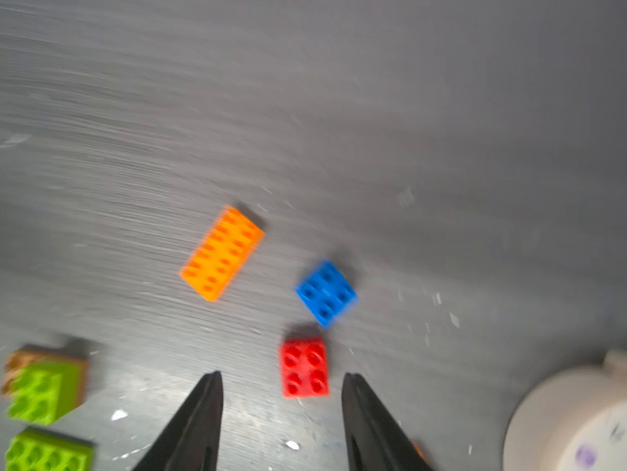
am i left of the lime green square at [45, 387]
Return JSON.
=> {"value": false}
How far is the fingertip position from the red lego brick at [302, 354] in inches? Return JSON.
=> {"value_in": 4}
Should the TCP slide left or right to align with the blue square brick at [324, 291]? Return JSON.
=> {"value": "right"}
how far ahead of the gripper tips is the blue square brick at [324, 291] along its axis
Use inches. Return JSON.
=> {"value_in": 3}
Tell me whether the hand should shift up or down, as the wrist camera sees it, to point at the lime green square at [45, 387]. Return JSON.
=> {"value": "down"}
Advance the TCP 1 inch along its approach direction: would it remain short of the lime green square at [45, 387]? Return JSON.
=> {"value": true}
